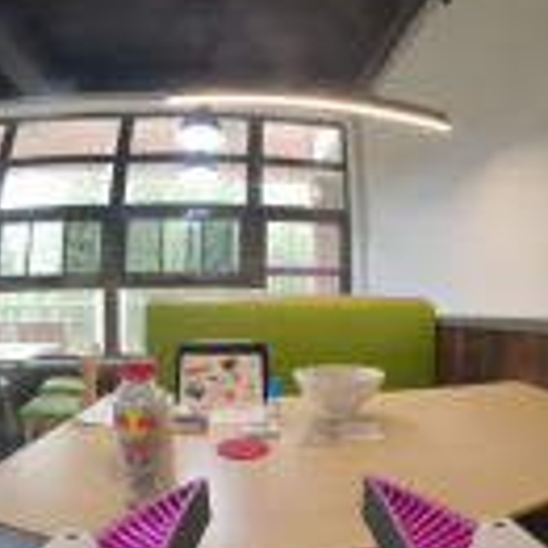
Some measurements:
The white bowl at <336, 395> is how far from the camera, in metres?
Roughly 0.67 m.
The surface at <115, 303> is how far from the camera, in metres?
3.15 m from the camera.
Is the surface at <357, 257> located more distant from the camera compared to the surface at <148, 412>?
Yes
